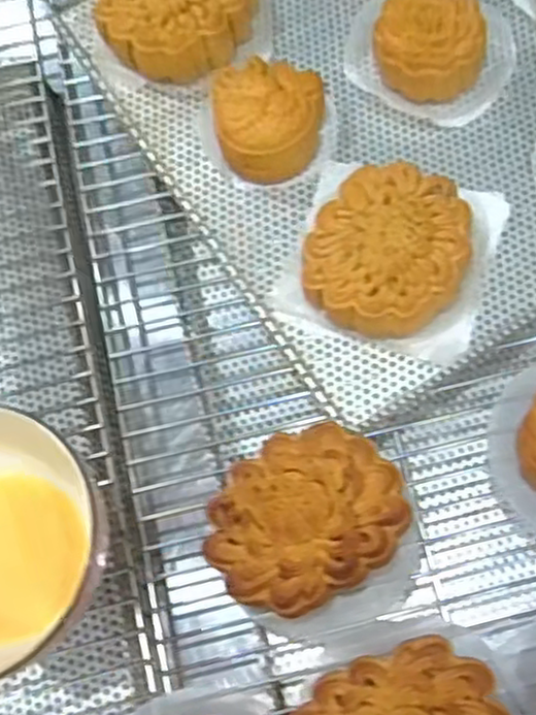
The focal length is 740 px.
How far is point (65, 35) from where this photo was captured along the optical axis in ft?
1.586

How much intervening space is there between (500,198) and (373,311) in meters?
0.101

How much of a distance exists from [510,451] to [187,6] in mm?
295

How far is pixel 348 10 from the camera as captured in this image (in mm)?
463

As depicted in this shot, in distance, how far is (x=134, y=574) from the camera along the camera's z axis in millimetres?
352

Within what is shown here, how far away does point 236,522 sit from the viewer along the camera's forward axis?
1.035 feet

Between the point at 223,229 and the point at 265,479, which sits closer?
the point at 265,479

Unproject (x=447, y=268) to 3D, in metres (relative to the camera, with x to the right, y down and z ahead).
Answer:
(0.089, -0.042, 0.361)

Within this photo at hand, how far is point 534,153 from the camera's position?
0.407 meters

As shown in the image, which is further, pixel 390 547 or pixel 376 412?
pixel 376 412

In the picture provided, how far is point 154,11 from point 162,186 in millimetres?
90

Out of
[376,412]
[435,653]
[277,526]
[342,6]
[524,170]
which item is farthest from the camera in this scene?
[342,6]

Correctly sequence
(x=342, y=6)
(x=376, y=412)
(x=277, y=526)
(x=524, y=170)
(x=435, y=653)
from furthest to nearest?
(x=342, y=6) → (x=524, y=170) → (x=376, y=412) → (x=277, y=526) → (x=435, y=653)

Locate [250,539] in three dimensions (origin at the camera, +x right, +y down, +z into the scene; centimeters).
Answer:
(-0.6, 7.8, 31.2)

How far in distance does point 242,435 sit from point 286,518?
93 millimetres

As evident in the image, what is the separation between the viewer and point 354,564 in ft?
0.992

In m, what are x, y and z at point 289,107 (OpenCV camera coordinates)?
(0.014, -0.124, 0.404)

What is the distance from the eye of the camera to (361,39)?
1.484ft

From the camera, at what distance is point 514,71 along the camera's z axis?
16.89 inches

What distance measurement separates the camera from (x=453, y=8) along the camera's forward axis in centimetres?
41.7

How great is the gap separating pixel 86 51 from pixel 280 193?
147mm

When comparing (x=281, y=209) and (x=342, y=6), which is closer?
(x=281, y=209)

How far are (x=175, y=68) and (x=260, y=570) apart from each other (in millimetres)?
284
